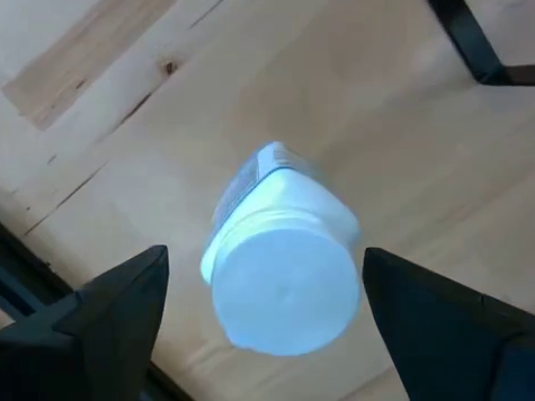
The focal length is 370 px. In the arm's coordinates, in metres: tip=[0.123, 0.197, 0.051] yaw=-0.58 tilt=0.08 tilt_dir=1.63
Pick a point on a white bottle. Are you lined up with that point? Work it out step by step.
White bottle: pixel (279, 266)
Going straight down, the gripper lands at: (273, 265)
Offset right in the image ≈ 0.000 m
Offset up in the image ≈ 0.009 m
Image right, in the arm's axes = (cos(yaw), sin(yaw)) = (cos(-0.58), sin(-0.58)) = (0.836, -0.548)
Image up, in the arm's axes = (-sin(yaw), cos(yaw)) = (0.548, 0.836)
Move = offset right · image right + offset up · image up = 0.000 · (0.836, -0.548) + 0.009 · (0.548, 0.836) = (0.005, 0.008) m
Goal = tip + move = (0.123, 0.197) + (0.005, 0.008) = (0.128, 0.205) m
Distance to move = √(0.005² + 0.008²) = 0.009 m
Lined up (within 0.02 m)? 0.009 < 0.02, so yes
